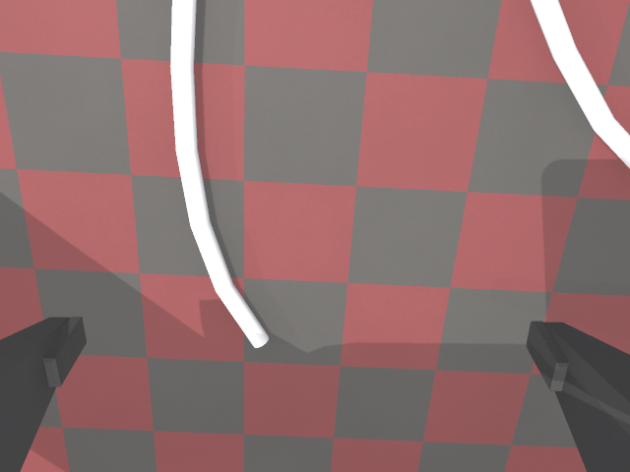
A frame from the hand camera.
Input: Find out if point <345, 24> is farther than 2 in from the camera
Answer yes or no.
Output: Yes
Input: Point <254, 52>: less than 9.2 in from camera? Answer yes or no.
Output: Yes
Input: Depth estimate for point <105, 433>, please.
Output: 7.2 in
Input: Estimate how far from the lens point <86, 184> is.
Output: 5.8 in
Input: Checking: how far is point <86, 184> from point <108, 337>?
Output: 1.8 in
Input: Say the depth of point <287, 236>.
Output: 6.1 in
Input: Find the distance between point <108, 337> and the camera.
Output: 6.6 in
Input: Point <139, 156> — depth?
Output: 5.7 in
